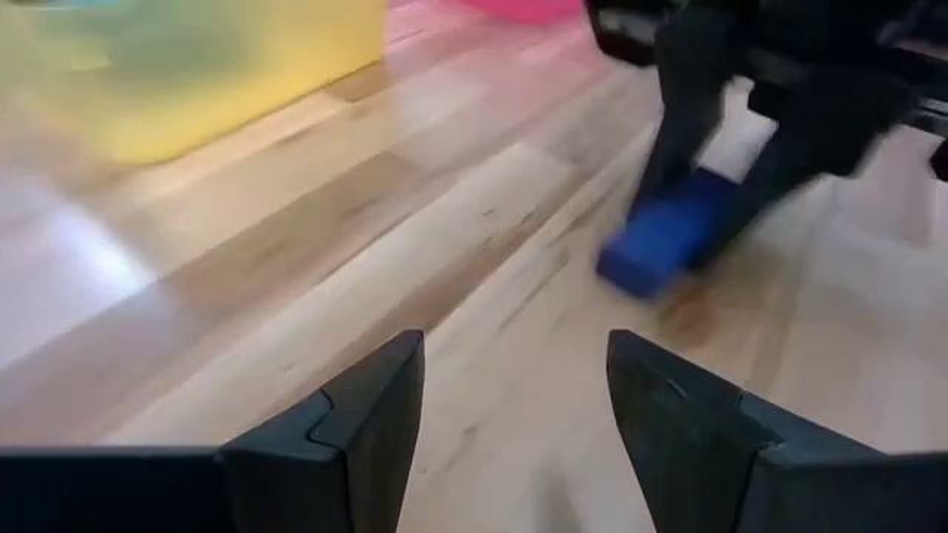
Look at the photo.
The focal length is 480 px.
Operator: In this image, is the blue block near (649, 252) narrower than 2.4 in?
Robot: yes
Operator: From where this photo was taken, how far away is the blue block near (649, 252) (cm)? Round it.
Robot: 17
